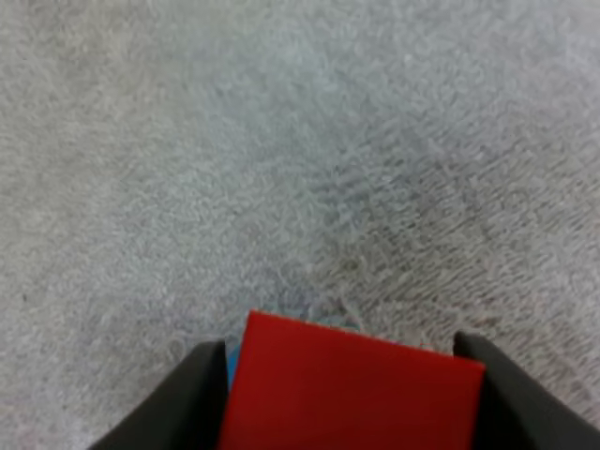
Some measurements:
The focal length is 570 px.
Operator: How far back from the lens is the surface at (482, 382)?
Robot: 9.6 cm or so.
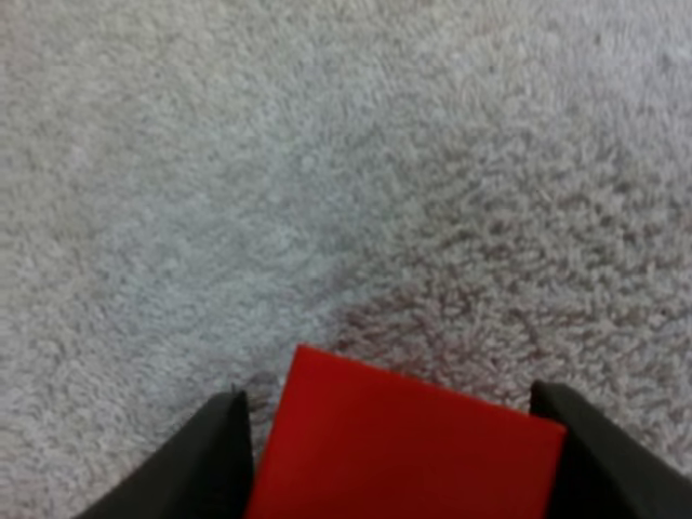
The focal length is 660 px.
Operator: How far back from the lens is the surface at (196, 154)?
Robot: 13.8 cm or so.
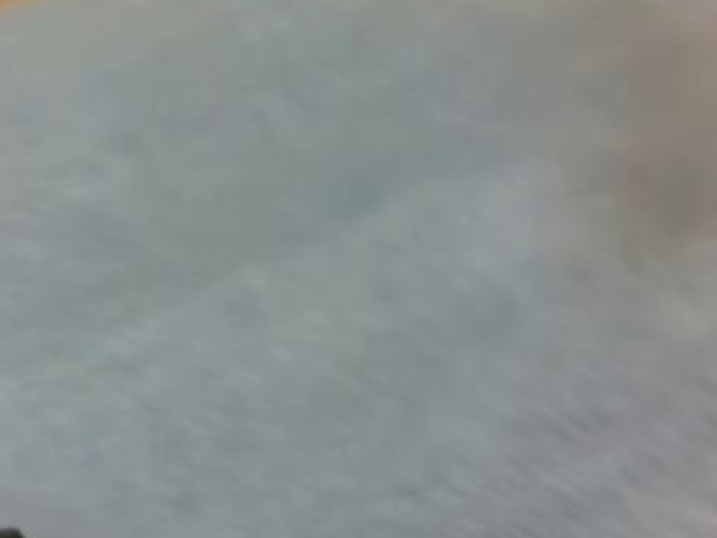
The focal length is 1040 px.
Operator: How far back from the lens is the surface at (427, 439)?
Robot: 40.7 cm or so.
